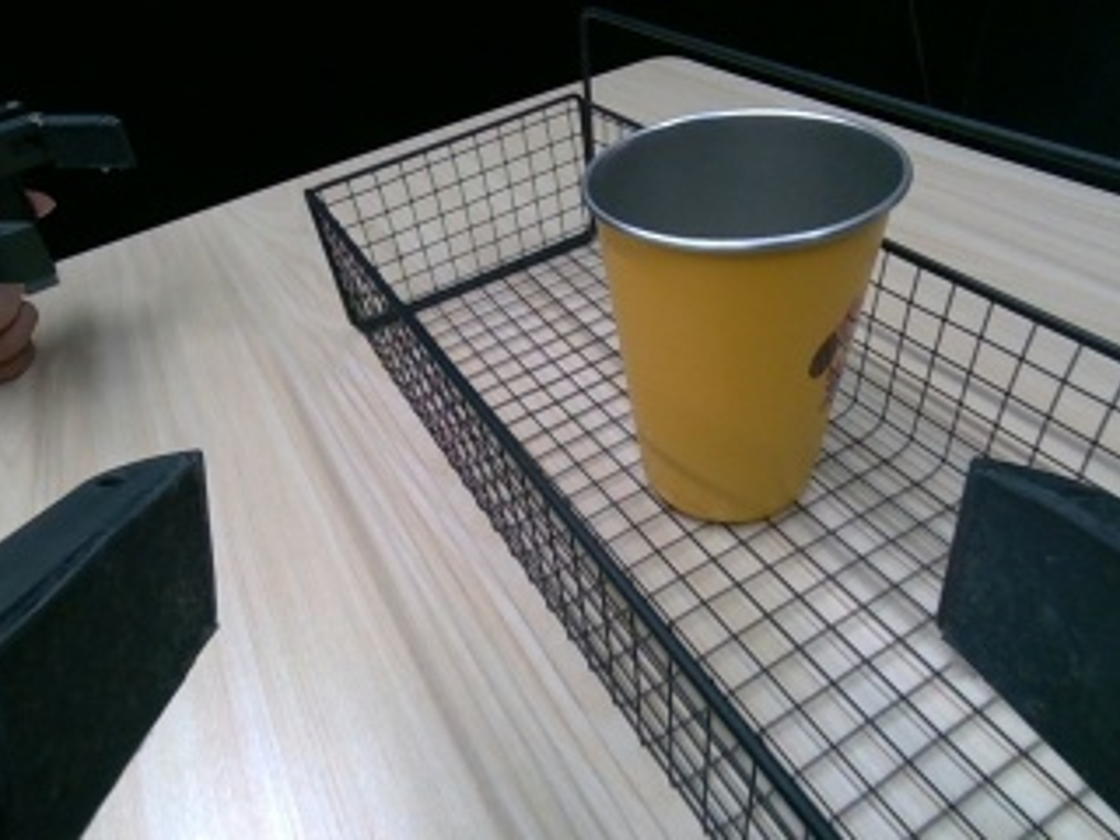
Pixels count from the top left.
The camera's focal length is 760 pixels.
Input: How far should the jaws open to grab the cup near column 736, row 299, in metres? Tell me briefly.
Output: The cup near column 736, row 299 has a width of 0.069 metres.
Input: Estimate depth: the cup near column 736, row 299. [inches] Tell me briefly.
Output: In this image, the depth of the cup near column 736, row 299 is roughly 7.4 inches.
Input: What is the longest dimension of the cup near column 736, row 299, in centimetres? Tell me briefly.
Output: Measured along its longest side, the cup near column 736, row 299 is about 12.1 centimetres.
